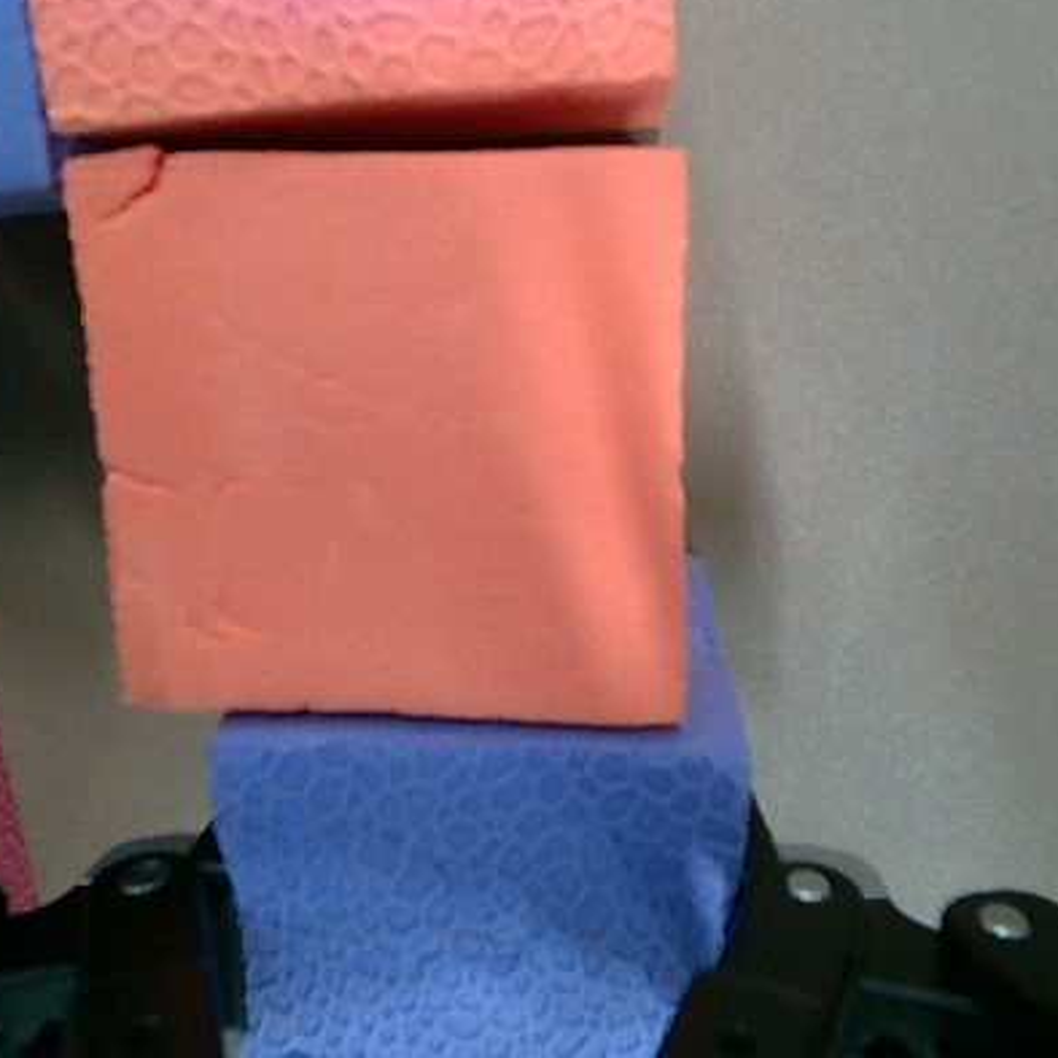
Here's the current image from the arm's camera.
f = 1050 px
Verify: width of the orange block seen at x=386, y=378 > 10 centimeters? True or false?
False.
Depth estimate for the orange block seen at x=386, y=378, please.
Approximately 10.6 centimeters.
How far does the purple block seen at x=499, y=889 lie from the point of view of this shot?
Approximately 11.5 centimeters.
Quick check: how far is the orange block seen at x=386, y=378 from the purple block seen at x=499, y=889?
Approximately 5.8 centimeters.
